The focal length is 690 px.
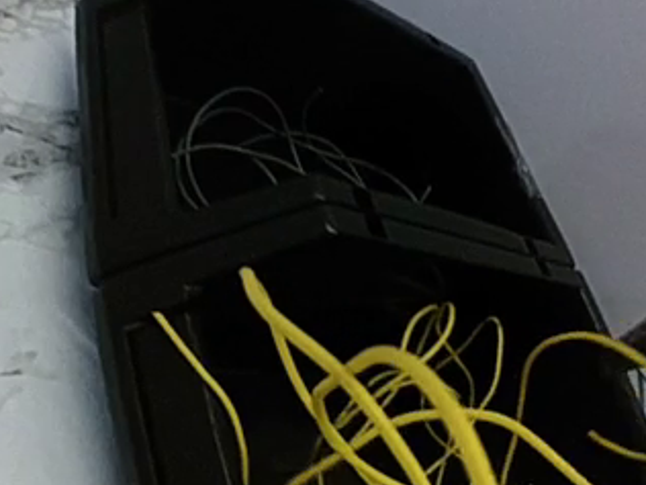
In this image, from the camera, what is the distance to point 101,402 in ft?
0.622

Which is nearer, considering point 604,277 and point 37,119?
point 37,119

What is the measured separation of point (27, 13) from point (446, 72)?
0.185 metres

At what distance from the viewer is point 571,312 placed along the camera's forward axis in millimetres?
251

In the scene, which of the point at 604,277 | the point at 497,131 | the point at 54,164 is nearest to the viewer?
the point at 54,164

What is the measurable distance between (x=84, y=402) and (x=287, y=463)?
69mm

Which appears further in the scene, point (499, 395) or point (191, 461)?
point (499, 395)

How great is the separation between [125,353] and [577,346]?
167mm

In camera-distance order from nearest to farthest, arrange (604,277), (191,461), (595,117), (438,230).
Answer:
(191,461)
(438,230)
(595,117)
(604,277)

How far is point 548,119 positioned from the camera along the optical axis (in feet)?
1.304

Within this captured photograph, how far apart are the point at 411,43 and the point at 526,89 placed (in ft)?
0.442

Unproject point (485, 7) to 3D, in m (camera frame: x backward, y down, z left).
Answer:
(-0.380, -0.138, -0.092)

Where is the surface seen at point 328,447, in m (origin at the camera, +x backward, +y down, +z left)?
(-0.231, 0.070, -0.001)

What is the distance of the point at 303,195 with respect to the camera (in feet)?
0.577

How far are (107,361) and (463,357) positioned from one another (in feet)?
0.462

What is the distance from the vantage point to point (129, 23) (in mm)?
225

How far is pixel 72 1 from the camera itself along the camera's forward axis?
10.83 inches

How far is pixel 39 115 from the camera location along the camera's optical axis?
9.09 inches

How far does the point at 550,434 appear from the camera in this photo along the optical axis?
0.250 metres

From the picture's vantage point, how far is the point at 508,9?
1.233 ft

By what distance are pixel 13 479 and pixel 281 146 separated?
7.52 inches

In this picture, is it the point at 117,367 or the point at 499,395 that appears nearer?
the point at 117,367

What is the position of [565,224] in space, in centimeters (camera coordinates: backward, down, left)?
(-42.6, -1.2, -15.6)
